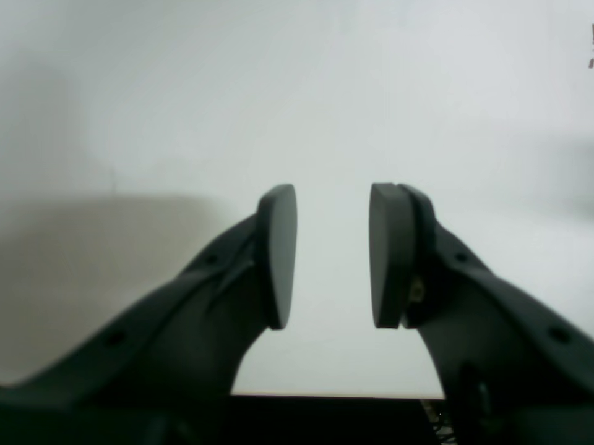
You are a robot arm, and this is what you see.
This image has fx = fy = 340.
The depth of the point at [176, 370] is 68 mm.
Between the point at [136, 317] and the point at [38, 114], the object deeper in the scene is the point at [38, 114].
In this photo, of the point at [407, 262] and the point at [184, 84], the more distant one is the point at [184, 84].
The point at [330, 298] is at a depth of 184 mm.
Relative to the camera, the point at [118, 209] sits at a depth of 205 mm.
